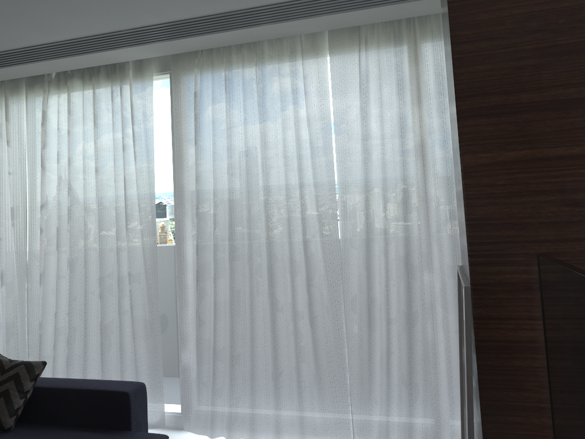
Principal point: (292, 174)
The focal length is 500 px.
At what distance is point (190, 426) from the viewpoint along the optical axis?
3.30 metres

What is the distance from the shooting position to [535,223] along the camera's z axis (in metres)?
1.27

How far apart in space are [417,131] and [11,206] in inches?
120

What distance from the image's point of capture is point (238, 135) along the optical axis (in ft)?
11.0

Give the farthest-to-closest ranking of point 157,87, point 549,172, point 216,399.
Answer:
1. point 157,87
2. point 216,399
3. point 549,172

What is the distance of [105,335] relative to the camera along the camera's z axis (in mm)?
3542

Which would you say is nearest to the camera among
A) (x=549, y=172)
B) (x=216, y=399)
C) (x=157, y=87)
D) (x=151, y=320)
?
(x=549, y=172)

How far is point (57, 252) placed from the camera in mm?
3715

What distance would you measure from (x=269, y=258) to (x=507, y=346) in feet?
6.64

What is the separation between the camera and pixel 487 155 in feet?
4.32

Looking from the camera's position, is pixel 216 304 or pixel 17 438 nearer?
pixel 17 438

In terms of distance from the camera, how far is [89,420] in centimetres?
282

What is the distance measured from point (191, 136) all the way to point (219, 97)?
331 millimetres

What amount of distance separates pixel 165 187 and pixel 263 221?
826 millimetres

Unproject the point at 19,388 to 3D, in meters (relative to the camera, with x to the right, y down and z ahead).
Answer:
(-1.53, 1.21, 2.84)

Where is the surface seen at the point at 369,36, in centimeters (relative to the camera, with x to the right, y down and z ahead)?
(48, -86, 316)

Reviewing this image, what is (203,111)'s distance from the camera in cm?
338

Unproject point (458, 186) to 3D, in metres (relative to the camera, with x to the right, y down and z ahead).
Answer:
(0.51, 0.04, 1.56)

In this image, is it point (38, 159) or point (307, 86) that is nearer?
point (307, 86)

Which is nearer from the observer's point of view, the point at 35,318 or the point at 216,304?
the point at 216,304

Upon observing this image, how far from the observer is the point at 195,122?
3.37 m

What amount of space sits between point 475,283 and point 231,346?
2256 millimetres

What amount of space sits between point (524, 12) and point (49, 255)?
357 cm
